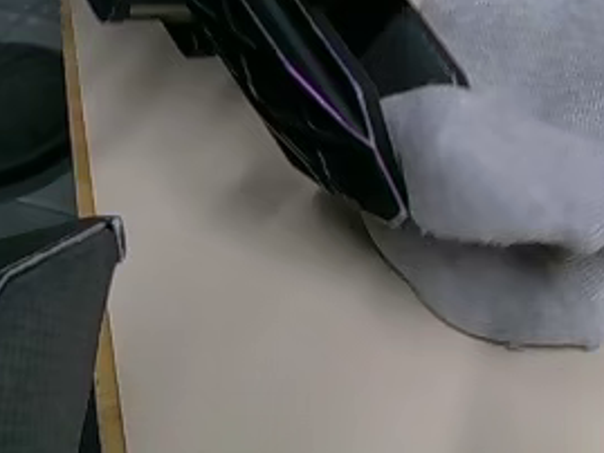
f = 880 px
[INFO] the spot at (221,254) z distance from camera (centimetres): 22.1
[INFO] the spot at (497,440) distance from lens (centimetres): 17.7
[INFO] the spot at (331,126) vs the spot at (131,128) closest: spot at (331,126)
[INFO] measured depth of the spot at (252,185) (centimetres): 24.0
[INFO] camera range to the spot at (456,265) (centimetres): 20.8
